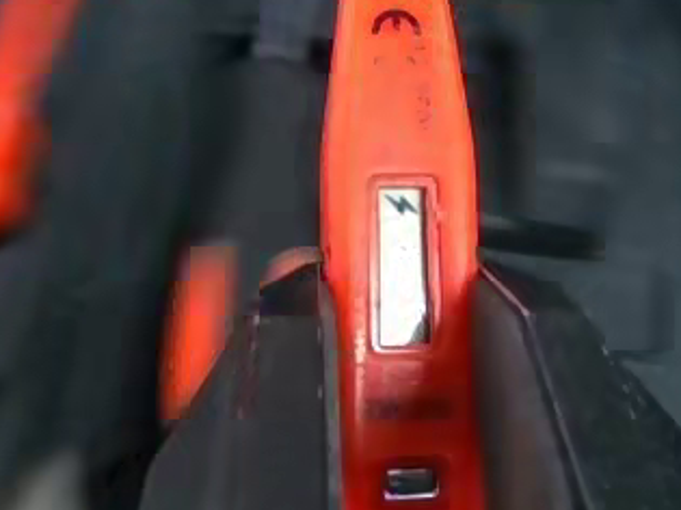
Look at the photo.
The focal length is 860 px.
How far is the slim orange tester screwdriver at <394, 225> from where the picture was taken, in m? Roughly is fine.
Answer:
0.09
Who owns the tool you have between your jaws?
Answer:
I can't tell from the photo
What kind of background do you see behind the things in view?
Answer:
A dark, blurry grey-black background
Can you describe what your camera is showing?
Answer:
A red-orange handheld tool with a small display window showing a lightning bolt symbol is between two dark gripper jaws, with blurry orange shapes against a dark background.
